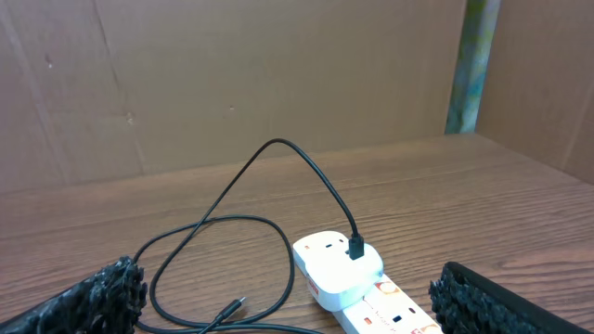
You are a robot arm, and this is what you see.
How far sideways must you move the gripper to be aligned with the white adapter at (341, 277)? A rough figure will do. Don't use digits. Right: four centimetres.
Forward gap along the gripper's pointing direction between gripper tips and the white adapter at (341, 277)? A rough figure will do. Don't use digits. Thirteen centimetres.
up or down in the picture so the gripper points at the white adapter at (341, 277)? Down.
